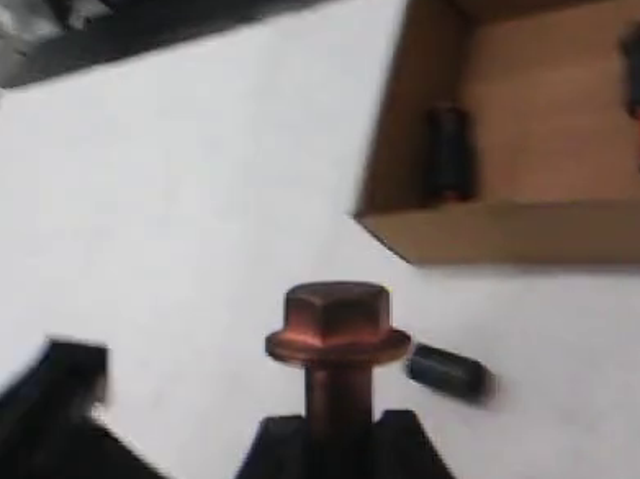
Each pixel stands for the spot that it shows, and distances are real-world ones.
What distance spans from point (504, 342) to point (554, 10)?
18.3 cm

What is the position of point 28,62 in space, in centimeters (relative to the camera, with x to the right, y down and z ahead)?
(-29.3, -17.8, 81.6)

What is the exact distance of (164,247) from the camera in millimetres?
530

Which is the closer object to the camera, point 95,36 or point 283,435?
point 283,435

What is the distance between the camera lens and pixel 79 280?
573mm

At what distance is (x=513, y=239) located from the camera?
34.3 cm

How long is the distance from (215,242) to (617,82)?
253 millimetres

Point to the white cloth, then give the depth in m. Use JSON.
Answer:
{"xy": [215, 200], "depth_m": 0.522}

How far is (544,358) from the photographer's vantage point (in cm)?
33.6

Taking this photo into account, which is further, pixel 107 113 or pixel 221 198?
pixel 107 113

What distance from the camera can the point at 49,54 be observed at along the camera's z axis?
2.604 ft

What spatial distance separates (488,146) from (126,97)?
354 millimetres

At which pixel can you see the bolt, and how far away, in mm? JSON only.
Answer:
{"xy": [336, 349], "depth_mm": 100}

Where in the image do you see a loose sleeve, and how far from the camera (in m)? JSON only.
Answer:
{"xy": [446, 371], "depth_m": 0.346}

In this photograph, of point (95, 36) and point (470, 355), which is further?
point (95, 36)

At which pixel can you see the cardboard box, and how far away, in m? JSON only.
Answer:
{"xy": [540, 231], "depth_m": 0.328}

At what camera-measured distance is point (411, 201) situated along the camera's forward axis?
397 mm

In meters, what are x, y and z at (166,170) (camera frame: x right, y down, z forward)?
(-0.109, -0.049, 0.571)

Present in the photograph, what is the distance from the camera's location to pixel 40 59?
2.628 ft

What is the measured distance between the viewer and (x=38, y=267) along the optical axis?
613 millimetres
